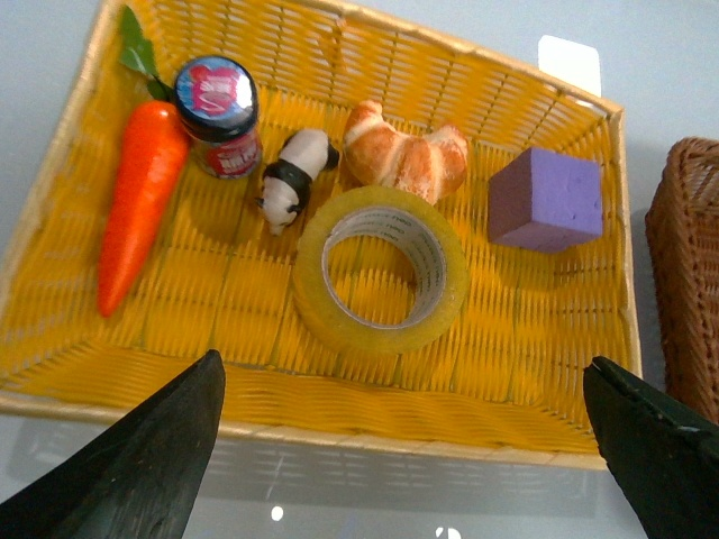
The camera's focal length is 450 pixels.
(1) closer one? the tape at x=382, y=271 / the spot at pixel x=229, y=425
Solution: The spot at pixel x=229, y=425 is closer to the camera.
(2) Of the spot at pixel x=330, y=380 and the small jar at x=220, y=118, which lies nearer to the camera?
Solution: The closer one is the small jar at x=220, y=118.
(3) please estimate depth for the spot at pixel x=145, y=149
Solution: About 278 mm from the camera.
